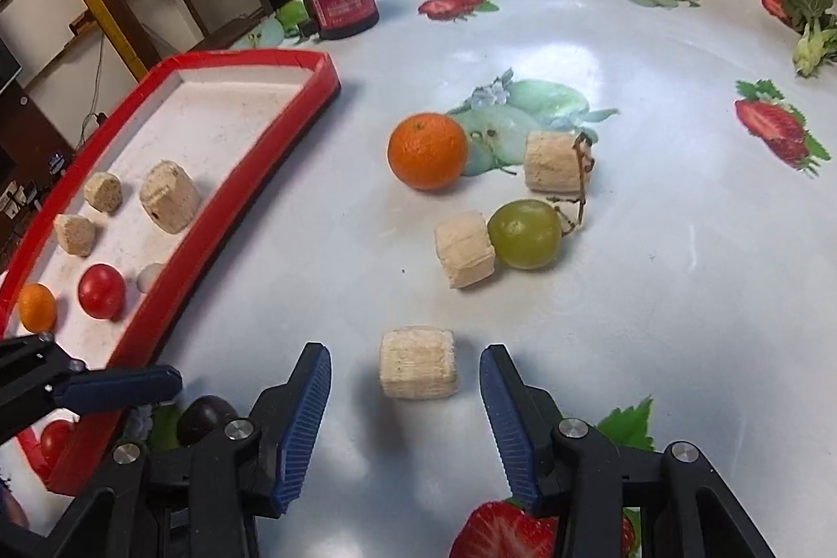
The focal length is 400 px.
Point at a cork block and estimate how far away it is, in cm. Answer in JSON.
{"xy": [465, 254], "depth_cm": 13.7}
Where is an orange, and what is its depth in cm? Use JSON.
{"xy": [426, 152], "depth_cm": 16.4}
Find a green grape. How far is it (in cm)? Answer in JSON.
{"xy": [523, 228], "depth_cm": 13.5}
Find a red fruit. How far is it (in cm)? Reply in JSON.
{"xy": [501, 551], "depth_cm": 9.7}
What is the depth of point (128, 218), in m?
0.228
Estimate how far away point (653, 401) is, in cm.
10.9
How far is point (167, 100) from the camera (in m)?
0.302
